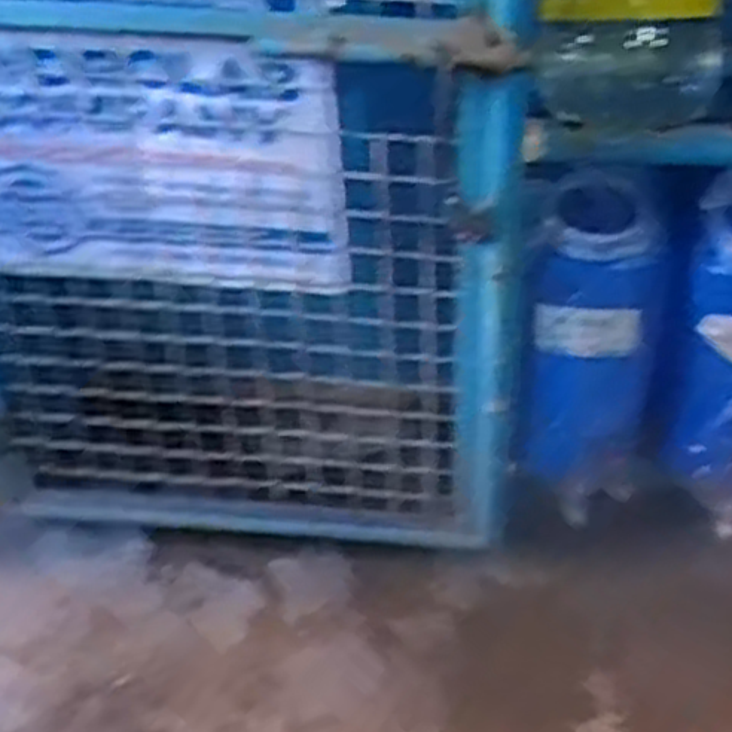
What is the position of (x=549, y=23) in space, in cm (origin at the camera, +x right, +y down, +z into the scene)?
(19.9, -37.2, 121.3)

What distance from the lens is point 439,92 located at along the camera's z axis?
1.12 meters

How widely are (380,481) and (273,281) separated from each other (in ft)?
1.20

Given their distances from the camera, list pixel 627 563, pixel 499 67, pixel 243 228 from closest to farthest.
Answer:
pixel 499 67
pixel 243 228
pixel 627 563

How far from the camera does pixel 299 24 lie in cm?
113.0

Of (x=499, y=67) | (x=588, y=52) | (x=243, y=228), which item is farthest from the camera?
(x=243, y=228)

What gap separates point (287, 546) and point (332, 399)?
1.021ft

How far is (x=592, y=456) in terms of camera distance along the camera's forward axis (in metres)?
1.54

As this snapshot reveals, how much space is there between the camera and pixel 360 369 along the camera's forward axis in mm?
1489

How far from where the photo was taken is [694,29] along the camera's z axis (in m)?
1.19

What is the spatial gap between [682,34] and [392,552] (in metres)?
0.87

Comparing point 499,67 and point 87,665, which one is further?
point 87,665

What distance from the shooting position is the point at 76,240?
1404 mm

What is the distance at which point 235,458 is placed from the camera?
164.5 cm

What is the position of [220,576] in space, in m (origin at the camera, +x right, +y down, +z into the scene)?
(-0.213, 0.310, 1.772)

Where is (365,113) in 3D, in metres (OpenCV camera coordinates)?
(-0.001, -0.264, 1.191)

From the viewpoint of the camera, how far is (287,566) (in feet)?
5.76

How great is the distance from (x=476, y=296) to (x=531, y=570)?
0.51m

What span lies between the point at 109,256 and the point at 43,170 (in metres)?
0.13

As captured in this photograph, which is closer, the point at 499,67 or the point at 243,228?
the point at 499,67

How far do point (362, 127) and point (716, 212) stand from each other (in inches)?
17.40

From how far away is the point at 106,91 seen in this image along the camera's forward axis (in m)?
1.25

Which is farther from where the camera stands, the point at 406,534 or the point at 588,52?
the point at 406,534
